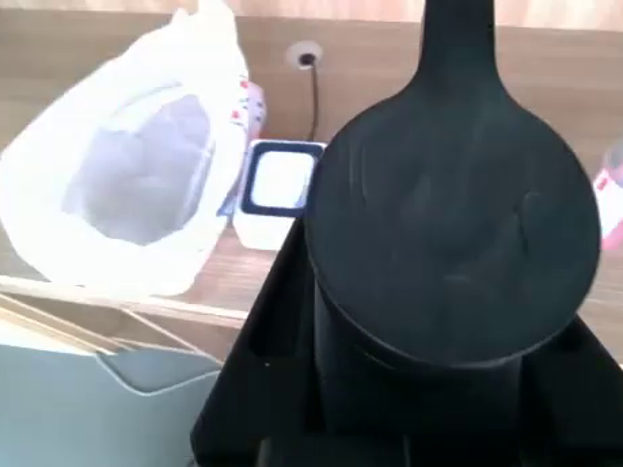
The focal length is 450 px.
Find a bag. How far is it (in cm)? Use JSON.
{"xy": [114, 182], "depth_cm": 55.6}
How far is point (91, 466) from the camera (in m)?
1.05
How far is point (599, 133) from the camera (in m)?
0.56
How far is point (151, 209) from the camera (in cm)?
54.6
